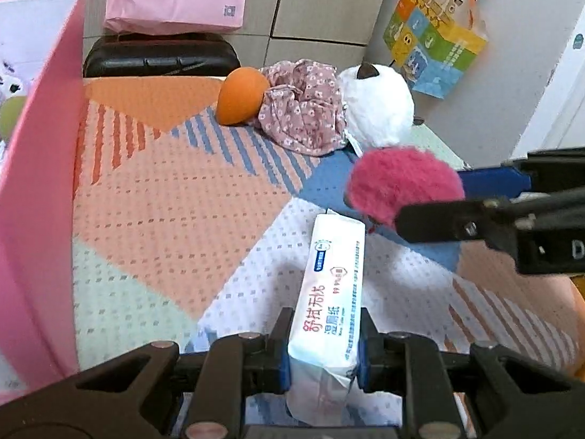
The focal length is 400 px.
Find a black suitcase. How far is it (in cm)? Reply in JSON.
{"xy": [127, 54], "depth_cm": 69.8}
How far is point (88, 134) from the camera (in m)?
0.262
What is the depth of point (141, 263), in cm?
19.5
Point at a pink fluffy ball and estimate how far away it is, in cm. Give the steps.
Position in the image: (388, 179)
Opposite edges: (349, 204), (444, 162)
Apparent size = √((444 - 349)² + (204 - 162)²) = 104 px
Actual size ≈ 5.2 cm
Distance = focal length × actual size / apparent size = 400 × 5.2 / 104 = 20.0 cm
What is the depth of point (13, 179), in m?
0.078
